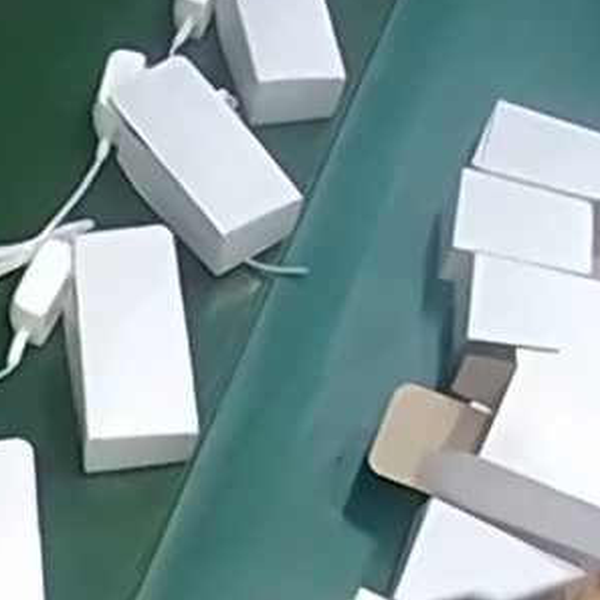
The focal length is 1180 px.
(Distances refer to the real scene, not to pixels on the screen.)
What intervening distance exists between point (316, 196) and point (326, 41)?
0.408 feet

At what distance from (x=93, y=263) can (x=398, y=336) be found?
0.211m

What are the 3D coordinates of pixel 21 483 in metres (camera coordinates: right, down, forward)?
(-0.151, 0.100, 0.628)

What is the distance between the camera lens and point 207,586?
0.699 meters

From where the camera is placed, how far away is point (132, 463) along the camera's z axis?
687 millimetres

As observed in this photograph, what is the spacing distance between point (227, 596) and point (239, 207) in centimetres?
24.2

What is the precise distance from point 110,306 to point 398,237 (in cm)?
21.9

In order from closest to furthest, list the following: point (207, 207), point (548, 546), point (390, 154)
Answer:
point (548, 546) < point (207, 207) < point (390, 154)

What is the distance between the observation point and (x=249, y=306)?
2.495ft

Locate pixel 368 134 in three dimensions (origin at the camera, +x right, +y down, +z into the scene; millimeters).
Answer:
(48, -118, 854)

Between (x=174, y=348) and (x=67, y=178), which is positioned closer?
(x=174, y=348)

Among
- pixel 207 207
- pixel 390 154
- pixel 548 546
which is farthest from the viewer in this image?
pixel 390 154

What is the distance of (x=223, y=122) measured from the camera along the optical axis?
2.586 ft

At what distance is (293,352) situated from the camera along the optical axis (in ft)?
2.479

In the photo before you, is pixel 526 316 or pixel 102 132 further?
pixel 102 132

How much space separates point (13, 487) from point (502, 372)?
28.1 centimetres

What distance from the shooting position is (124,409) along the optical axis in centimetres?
70.3

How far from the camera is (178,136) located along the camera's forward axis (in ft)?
2.566

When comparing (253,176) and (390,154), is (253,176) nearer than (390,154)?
Yes

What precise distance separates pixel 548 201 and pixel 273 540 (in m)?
0.295

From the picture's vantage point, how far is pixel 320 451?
28.50 inches

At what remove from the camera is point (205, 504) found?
696 millimetres

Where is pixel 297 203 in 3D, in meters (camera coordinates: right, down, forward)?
(-0.002, -0.062, 0.766)
